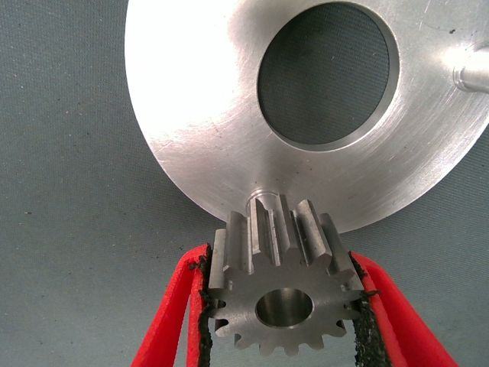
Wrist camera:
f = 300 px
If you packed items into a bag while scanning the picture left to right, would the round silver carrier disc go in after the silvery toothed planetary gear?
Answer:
no
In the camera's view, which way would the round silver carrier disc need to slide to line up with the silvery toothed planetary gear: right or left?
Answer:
right
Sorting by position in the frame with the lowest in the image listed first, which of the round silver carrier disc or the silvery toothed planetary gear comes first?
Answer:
the silvery toothed planetary gear
